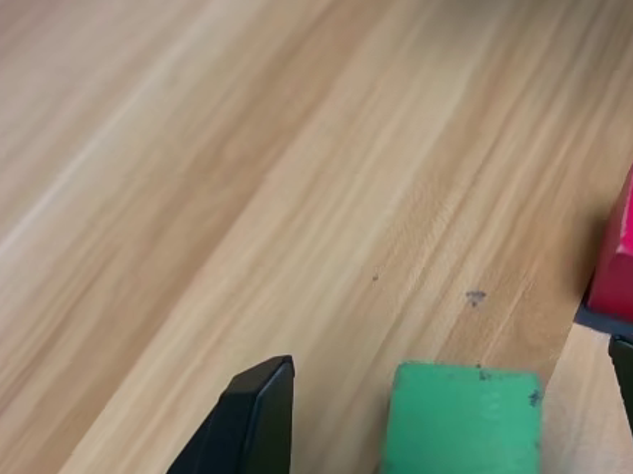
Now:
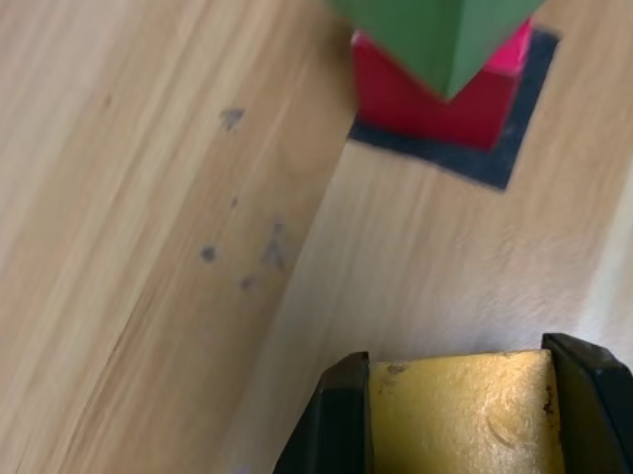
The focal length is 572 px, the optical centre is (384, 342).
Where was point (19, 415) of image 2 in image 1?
out of view
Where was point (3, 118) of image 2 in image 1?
[291, 287]
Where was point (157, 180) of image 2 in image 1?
[412, 342]
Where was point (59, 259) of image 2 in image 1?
[326, 400]
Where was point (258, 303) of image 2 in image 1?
hidden
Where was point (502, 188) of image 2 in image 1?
out of view
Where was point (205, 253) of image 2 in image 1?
hidden
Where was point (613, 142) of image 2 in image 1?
out of view
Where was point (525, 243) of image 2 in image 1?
out of view
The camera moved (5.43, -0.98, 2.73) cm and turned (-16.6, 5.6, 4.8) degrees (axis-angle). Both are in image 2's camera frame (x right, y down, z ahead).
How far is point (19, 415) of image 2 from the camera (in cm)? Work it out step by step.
Same point in image 1: out of view, so can't triangulate
Depth by eye: about 15.8 cm
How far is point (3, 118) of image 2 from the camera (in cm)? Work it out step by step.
Same point in image 1: (291, 287)
Lens distortion: small
With the camera's turn undone = (291, 287) rotated by (16.6, -5.6, -4.8) degrees = (211, 118)
Shift in x = 211 - 3 = 208 px
Pixels from centre = 211 - 384 = -173 px
Depth = (focal length * move right - pixels from centre * move ahead) / shift = (572 * 5.43 - (-173) * 2.73) / 208 = (3105.96 - (-472.29)) / 208 = 3578.25 / 208 = 17.2 cm
